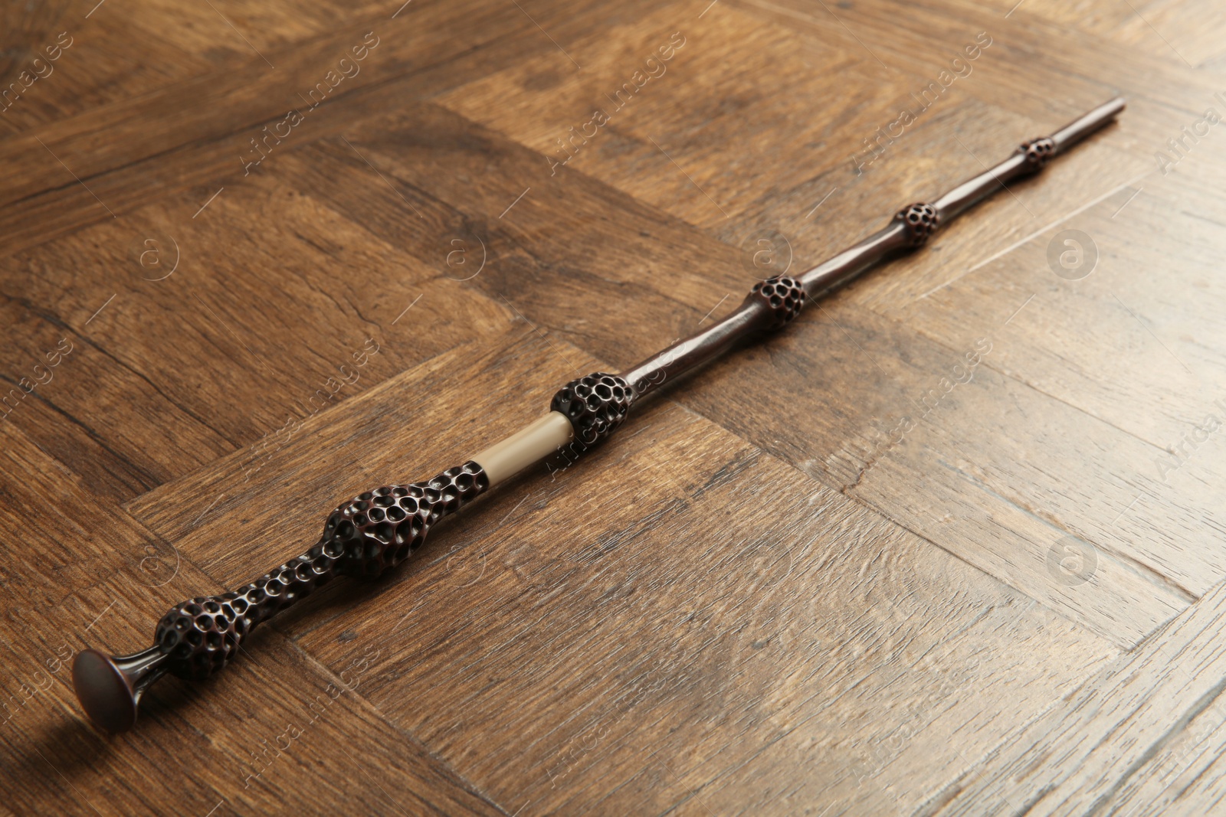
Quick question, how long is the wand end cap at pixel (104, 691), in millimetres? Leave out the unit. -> 20
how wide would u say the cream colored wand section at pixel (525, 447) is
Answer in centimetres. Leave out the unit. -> 0.9
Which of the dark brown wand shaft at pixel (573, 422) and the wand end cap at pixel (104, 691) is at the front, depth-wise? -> wand end cap
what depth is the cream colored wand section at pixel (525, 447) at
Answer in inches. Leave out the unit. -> 16.6
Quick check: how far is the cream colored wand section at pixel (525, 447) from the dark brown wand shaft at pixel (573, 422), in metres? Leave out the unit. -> 0.015
